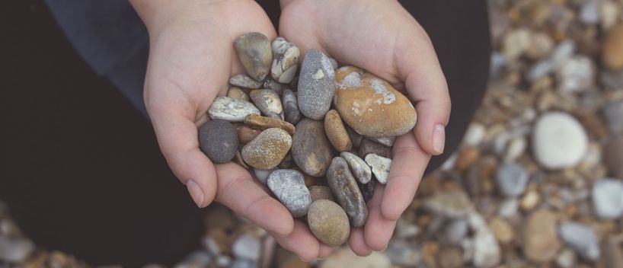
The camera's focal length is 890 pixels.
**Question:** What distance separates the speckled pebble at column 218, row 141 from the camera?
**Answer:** 21.4 in

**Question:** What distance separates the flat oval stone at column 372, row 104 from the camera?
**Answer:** 22.1 in

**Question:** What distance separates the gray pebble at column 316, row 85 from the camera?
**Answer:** 22.3 in

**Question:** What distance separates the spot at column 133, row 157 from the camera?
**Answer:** 25.5 in

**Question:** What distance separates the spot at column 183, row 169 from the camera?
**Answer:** 20.8 in

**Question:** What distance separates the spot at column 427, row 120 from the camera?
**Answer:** 21.5 in

